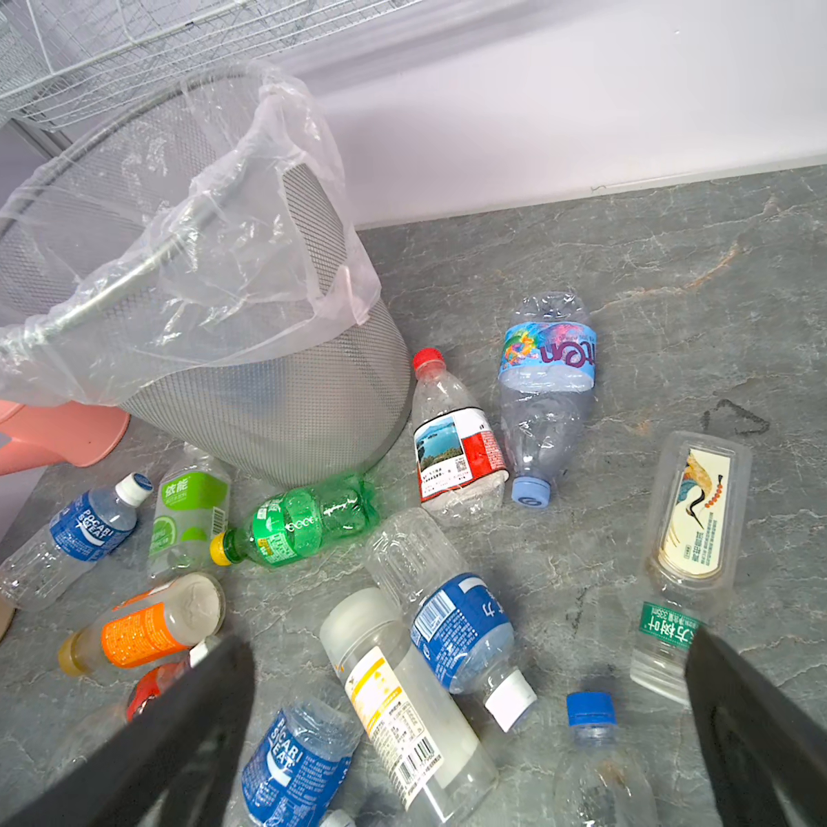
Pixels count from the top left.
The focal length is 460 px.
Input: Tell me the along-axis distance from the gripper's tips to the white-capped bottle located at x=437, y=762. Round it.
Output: Looks like 10 cm.
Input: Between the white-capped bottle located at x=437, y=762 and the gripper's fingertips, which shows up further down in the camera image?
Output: The white-capped bottle located at x=437, y=762 is further down in the camera image.
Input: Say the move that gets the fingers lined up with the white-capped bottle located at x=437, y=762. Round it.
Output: Shift 2 cm left and 23 cm down.
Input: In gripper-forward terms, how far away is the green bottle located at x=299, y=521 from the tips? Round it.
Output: 26 cm.
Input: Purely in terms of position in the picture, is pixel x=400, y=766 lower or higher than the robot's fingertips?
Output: In the picture, pixel x=400, y=766 appears lower than the robot's fingertips.
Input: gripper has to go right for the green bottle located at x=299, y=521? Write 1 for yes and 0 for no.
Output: 0
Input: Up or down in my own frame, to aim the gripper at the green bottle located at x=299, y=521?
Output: Shift down.
